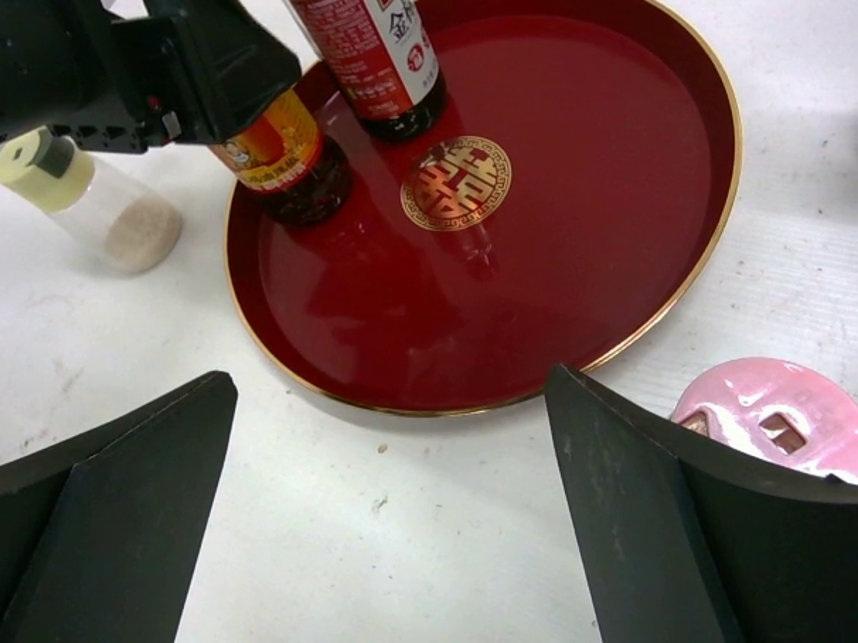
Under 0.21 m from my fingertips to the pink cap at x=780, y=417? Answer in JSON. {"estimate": true}
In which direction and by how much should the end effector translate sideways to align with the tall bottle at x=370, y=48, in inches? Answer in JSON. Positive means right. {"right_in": -0.5}
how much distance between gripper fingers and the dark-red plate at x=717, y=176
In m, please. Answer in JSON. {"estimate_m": 0.219}
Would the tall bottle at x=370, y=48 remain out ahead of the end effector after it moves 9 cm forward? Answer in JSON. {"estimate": true}
